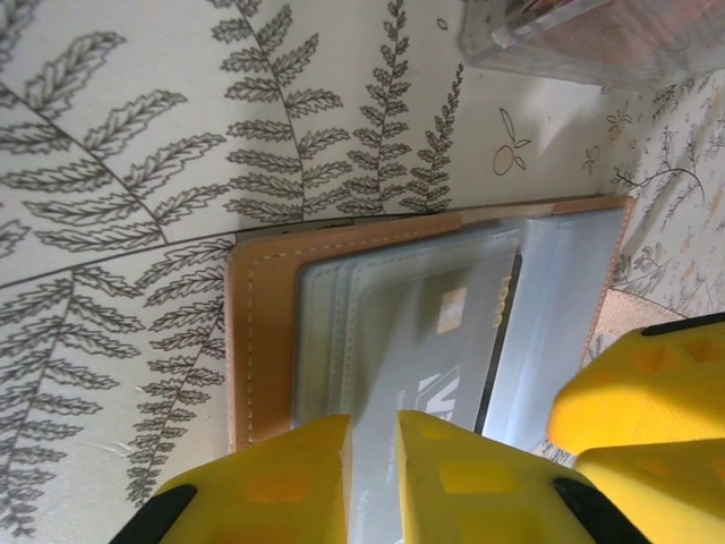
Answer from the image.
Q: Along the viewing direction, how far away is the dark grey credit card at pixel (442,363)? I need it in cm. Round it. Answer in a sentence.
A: In camera coordinates, the dark grey credit card at pixel (442,363) has a depth of 11 centimeters.
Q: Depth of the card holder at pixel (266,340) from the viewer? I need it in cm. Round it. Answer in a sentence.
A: The card holder at pixel (266,340) has a depth from the camera of 8 centimeters.
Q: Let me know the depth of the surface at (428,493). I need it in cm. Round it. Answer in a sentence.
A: From the lens, the surface at (428,493) is about 6 centimeters away.
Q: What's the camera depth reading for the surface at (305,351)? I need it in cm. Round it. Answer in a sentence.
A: The distance from the camera to the surface at (305,351) is 8 centimeters.
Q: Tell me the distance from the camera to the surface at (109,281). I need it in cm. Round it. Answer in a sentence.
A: From the lens, the surface at (109,281) is about 7 centimeters away.
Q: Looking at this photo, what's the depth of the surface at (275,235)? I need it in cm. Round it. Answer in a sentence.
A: The picture puts the surface at (275,235) at a depth of 8 centimeters.
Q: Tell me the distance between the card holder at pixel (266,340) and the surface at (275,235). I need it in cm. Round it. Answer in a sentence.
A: The real-world distance between the card holder at pixel (266,340) and the surface at (275,235) is approximately 2 centimeters.
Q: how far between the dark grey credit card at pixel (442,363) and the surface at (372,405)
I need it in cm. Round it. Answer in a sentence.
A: A straight line from the dark grey credit card at pixel (442,363) to the surface at (372,405) would be 2 centimeters long.
